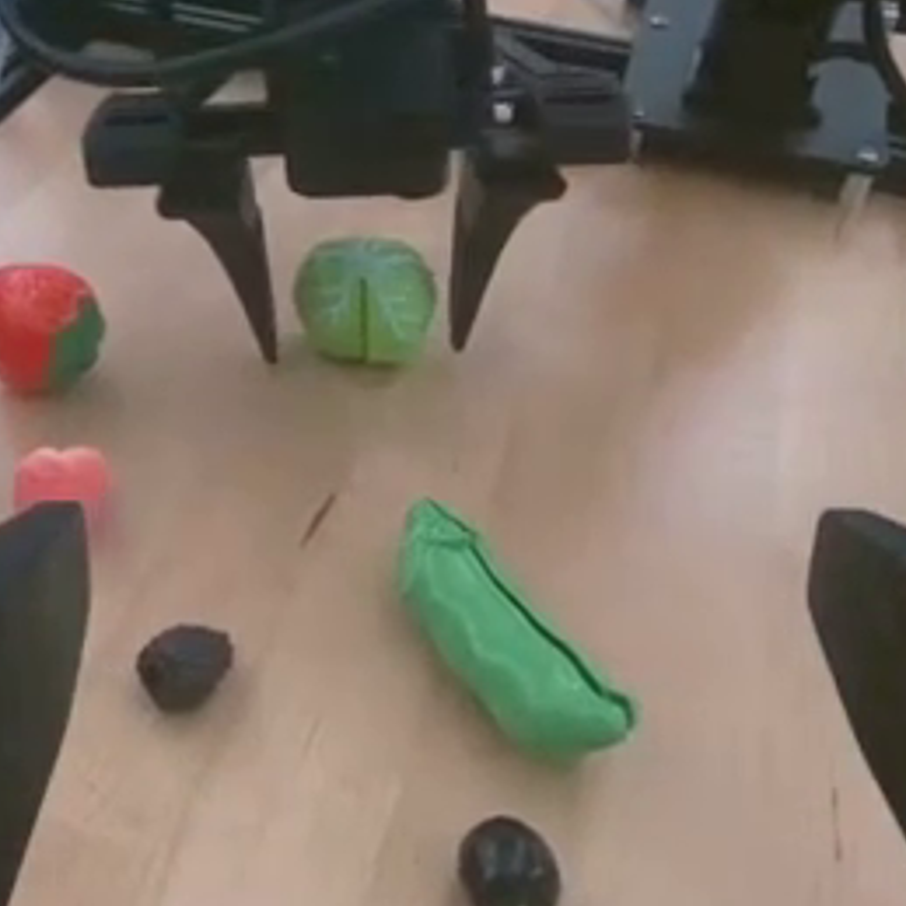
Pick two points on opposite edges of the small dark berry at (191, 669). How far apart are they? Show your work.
Real span: about 2.5 cm
Edge pixels: (138, 669), (229, 669)
Span in pixels = 229 - 138 = 91 px
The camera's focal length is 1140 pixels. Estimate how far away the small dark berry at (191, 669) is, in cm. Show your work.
Depth = focal length * real span / span in pixels = 1140 * 2.5 / 91 = 31.3 cm
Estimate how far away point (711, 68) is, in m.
0.535
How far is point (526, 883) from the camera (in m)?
0.269
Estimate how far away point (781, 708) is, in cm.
32.7
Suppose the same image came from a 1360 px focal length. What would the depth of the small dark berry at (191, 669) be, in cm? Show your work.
Depth = focal length * real span / span in pixels = 1360 * 2.5 / 91 = 37.4 cm
